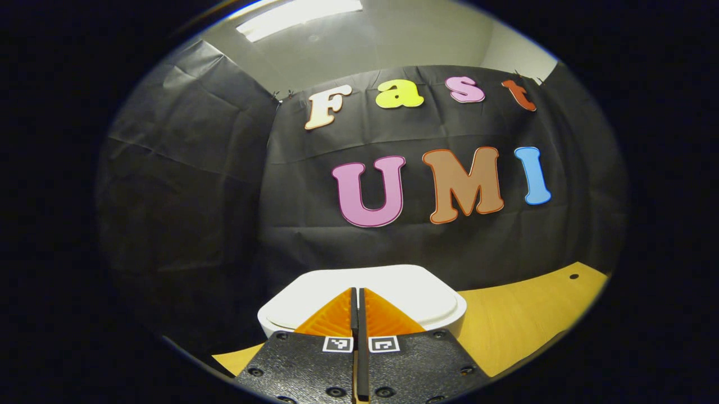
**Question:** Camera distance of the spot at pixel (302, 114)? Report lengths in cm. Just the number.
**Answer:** 84

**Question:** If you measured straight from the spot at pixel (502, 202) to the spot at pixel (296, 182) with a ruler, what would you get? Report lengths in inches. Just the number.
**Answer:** 36

